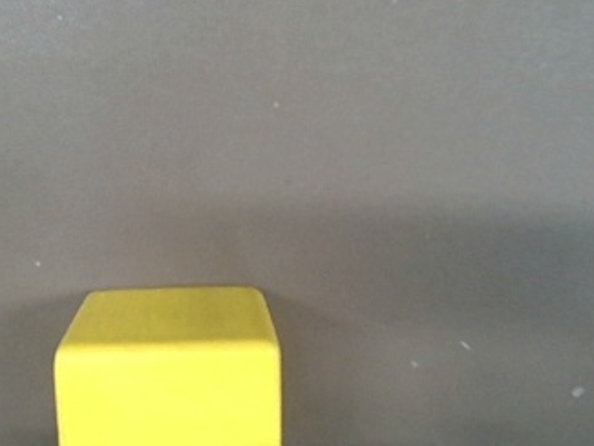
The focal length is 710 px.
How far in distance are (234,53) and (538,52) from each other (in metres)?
0.08

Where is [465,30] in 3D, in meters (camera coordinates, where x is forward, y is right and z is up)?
(0.195, 0.044, 0.051)

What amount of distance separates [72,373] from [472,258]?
0.12m

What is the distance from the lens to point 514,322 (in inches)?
8.33

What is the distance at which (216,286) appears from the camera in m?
0.20

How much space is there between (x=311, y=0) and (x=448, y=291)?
8.9 cm

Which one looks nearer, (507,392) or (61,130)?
(61,130)

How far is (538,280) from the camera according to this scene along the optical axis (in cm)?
21.0

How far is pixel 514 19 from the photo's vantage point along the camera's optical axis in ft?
0.64

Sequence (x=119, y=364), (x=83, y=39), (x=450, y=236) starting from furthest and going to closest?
(x=450, y=236) > (x=83, y=39) > (x=119, y=364)

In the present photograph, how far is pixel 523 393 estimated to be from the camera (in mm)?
216

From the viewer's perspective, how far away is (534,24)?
0.646 feet

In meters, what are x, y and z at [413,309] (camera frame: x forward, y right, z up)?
(0.208, 0.033, -0.025)

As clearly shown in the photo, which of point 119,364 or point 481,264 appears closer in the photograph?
point 119,364

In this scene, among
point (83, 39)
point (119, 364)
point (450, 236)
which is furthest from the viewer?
point (450, 236)

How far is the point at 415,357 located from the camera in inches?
8.29

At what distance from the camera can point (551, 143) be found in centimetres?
20.3

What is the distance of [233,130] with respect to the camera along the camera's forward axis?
19.3 centimetres

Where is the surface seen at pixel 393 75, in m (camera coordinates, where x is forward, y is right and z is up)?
(0.195, 0.025, 0.039)

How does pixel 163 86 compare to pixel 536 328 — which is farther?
pixel 536 328

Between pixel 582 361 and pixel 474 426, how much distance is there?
0.04 metres

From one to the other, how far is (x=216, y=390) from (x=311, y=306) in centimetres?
5.5

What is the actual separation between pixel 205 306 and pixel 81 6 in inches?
3.38
